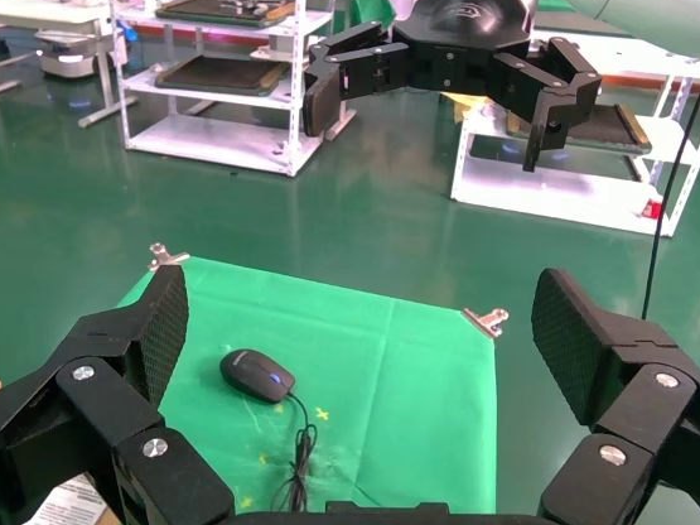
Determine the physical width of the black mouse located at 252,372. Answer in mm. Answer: 56mm
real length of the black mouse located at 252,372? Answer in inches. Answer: 4in
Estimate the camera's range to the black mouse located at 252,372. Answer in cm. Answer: 75cm
